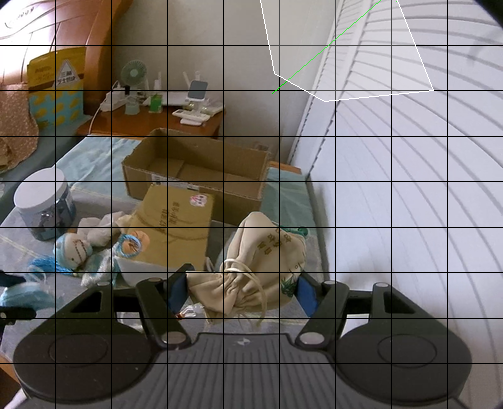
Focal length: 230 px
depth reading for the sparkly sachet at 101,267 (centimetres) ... 24.2
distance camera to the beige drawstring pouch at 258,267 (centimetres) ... 11.8
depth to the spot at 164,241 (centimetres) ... 24.7
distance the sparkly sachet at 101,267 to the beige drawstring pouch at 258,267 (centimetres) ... 22.0
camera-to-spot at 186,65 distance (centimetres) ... 82.9
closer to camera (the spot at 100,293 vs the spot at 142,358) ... spot at 142,358
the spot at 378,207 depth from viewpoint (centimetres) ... 25.1
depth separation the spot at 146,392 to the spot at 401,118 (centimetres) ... 18.0
